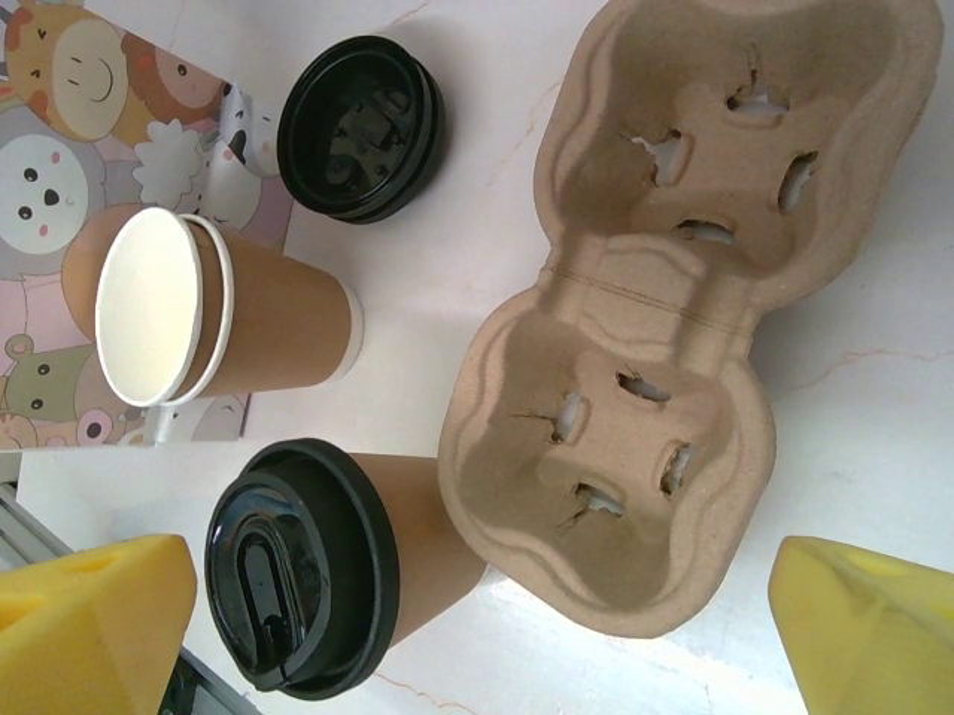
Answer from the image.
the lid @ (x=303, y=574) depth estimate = 0.186 m.
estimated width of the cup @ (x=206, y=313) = 0.074 m.
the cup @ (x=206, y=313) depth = 0.237 m.
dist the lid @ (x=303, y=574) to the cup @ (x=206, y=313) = 0.114 m.
